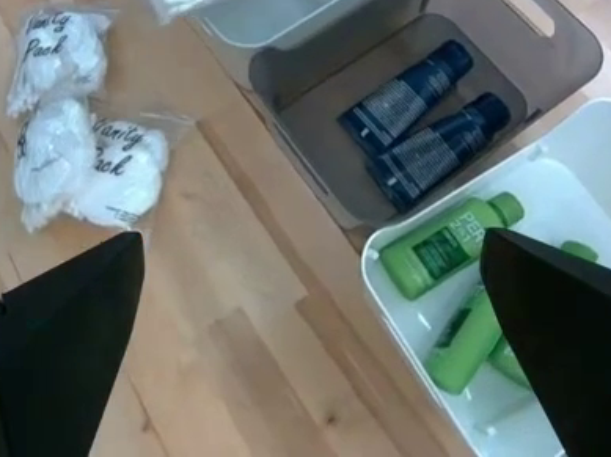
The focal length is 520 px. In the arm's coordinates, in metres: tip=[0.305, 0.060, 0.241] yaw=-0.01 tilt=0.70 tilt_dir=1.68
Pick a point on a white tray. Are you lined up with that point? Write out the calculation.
White tray: at (589, 198)
Spot straight below the gripper: (328, 321)
Error right in the picture ≈ 0.188 m
Error up in the picture ≈ 0.084 m
Picture right, in the arm's axes = (cos(yaw), sin(yaw)) = (cos(-0.01), sin(-0.01)) = (1.000, -0.010)
Picture up, in the arm's axes = (-sin(yaw), cos(yaw)) = (0.010, 1.000)
Move = error right × picture right + error up × picture up = 0.188 × (1.000, -0.010) + 0.084 × (0.010, 1.000) = (0.189, 0.082) m
Goal = tip + move = (0.305, 0.060) + (0.189, 0.082) = (0.494, 0.142) m
Distance to move = √(0.189² + 0.082²) = 0.206 m
Lined up (within 0.02 m)? 0.206 ≥ 0.02, so no
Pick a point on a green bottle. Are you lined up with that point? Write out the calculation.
Green bottle: at (437, 250)
Spot straight below the gripper: (328, 321)
Error right in the picture ≈ 0.071 m
Error up in the picture ≈ 0.043 m
Picture right, in the arm's axes = (cos(yaw), sin(yaw)) = (cos(-0.01), sin(-0.01)) = (1.000, -0.010)
Picture up, in the arm's axes = (-sin(yaw), cos(yaw)) = (0.010, 1.000)
Move = error right × picture right + error up × picture up = 0.071 × (1.000, -0.010) + 0.043 × (0.010, 1.000) = (0.071, 0.042) m
Goal = tip + move = (0.305, 0.060) + (0.071, 0.042) = (0.376, 0.102) m
Distance to move = √(0.071² + 0.042²) = 0.082 m
Lined up (within 0.02 m)? 0.082 ≥ 0.02, so no
